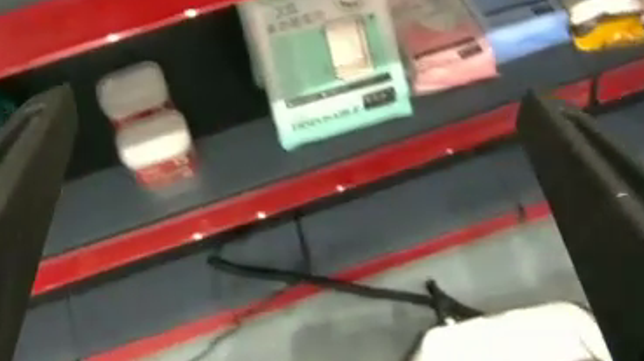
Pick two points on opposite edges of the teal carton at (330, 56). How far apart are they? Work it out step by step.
Actual size ≈ 17.9 cm
Opposite edges: (258, 76), (396, 38)
Size in the image = sqrt((396 - 258)^2 + (76 - 38)^2) = 143 px
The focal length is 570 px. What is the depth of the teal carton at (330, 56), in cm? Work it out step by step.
Distance from the camera = focal length * actual size / size in the image = 570 * 17.9 / 143 = 71.3 cm
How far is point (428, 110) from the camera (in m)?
0.737
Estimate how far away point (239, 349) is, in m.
1.102
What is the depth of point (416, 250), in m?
1.048
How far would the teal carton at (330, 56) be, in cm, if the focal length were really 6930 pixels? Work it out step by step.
Distance from the camera = focal length * actual size / size in the image = 6930 * 17.9 / 143 = 867.5 cm
